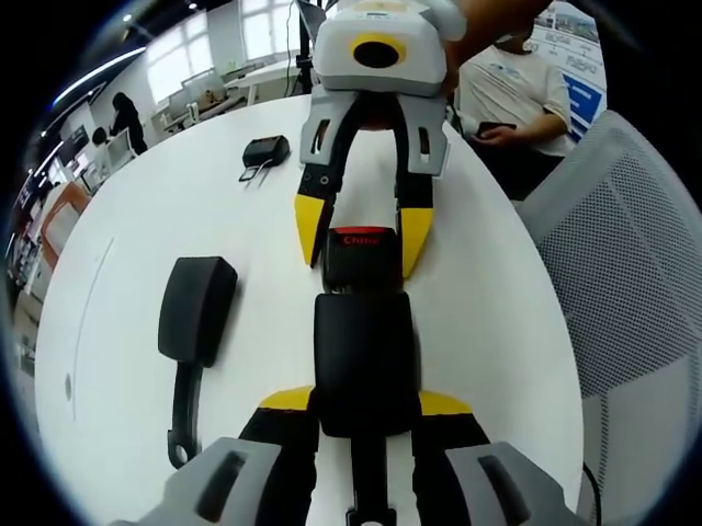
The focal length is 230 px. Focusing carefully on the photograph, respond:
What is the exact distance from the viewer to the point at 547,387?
0.373 ft

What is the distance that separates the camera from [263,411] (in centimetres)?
7.9

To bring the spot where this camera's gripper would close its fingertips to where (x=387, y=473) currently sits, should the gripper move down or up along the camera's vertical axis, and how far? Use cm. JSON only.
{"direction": "down", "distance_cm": 4.5}

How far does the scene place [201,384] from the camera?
4.49 inches

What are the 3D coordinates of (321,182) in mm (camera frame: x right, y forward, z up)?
(-26, 141, 65)

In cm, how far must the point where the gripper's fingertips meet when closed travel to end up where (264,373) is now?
6.1

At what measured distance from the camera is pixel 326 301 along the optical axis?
4.44 inches

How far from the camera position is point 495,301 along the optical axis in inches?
5.84

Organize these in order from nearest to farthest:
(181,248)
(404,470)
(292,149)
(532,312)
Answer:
1. (404,470)
2. (532,312)
3. (181,248)
4. (292,149)

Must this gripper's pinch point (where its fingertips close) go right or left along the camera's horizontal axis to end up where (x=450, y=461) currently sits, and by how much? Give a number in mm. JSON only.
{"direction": "right", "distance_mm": 23}

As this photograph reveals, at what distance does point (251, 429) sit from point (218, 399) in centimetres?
6.6

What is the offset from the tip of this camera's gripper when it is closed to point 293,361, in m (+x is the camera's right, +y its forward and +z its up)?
(-0.043, 0.011, 0.012)

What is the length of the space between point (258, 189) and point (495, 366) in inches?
10.13

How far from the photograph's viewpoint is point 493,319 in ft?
0.465

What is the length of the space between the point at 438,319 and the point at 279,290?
0.106 meters

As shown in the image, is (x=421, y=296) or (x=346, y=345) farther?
(x=421, y=296)

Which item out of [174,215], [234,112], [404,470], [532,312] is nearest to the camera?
[404,470]

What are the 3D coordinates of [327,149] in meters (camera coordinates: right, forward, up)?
(-0.022, 0.137, 0.089)

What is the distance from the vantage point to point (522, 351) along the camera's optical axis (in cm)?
12.9

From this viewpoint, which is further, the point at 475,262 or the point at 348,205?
the point at 348,205

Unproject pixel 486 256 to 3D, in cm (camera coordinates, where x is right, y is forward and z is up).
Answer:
(10.1, 16.8, 2.1)

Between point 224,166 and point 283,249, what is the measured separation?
193 millimetres

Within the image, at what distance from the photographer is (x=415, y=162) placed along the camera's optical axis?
0.132 m

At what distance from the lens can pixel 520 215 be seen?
0.215 m

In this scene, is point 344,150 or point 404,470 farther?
point 344,150

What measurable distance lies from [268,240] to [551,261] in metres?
0.275

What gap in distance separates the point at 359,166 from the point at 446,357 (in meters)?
0.204
